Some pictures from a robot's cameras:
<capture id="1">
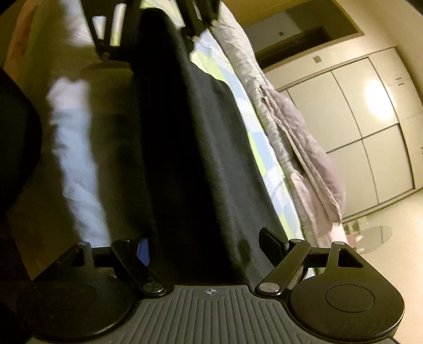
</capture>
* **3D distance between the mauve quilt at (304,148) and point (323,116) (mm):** 1630
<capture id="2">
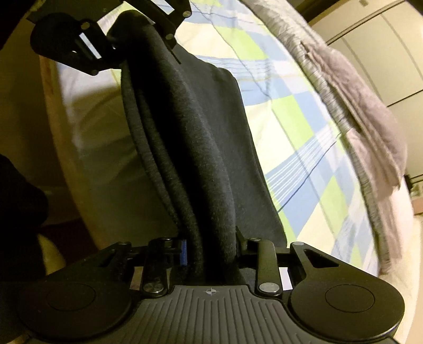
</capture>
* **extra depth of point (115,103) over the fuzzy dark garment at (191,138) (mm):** 121
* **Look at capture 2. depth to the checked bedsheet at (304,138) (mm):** 461
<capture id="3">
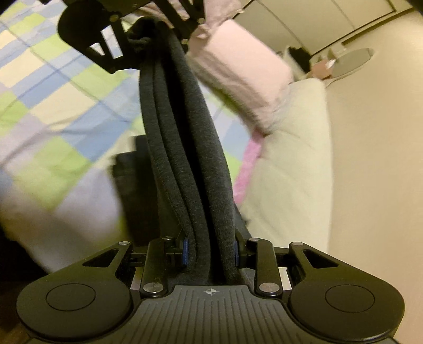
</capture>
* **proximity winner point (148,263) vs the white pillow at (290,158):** point (148,263)
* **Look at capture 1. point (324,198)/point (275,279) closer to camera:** point (275,279)
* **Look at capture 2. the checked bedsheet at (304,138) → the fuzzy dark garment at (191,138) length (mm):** 461
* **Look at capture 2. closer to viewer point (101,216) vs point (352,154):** point (101,216)
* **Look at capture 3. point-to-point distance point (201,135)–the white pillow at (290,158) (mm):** 688
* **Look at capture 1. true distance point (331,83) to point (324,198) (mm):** 1928
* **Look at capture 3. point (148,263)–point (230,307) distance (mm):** 39
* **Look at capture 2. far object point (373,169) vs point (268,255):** point (373,169)
